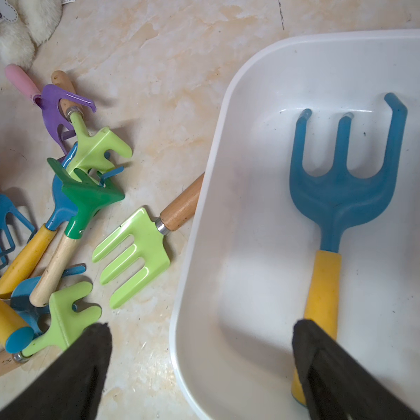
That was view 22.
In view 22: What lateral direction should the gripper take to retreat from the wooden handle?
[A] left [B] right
B
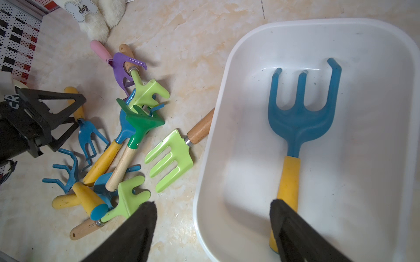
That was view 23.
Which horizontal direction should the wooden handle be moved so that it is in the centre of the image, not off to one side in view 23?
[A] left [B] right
B
